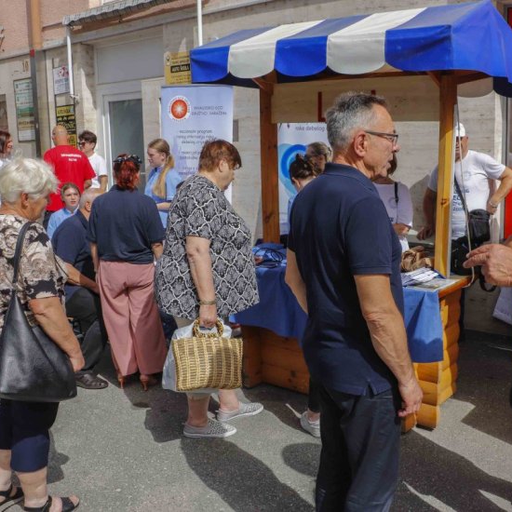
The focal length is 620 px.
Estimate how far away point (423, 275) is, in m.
4.031
